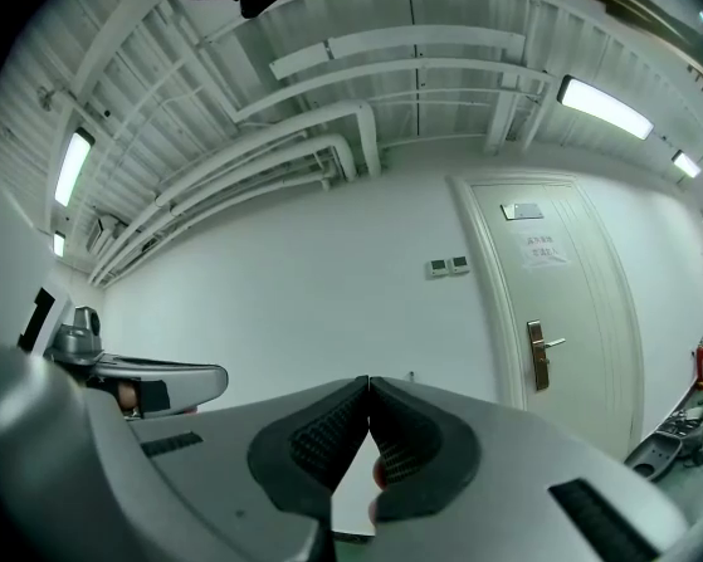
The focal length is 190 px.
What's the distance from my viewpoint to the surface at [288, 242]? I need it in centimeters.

127cm

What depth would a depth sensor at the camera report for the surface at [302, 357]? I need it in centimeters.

99cm

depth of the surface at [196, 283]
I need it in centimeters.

145cm

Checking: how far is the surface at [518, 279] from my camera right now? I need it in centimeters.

80cm

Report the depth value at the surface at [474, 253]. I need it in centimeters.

90cm

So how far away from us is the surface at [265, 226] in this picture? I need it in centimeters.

139cm

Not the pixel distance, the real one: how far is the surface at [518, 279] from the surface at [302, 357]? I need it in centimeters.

125cm

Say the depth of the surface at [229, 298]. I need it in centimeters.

127cm

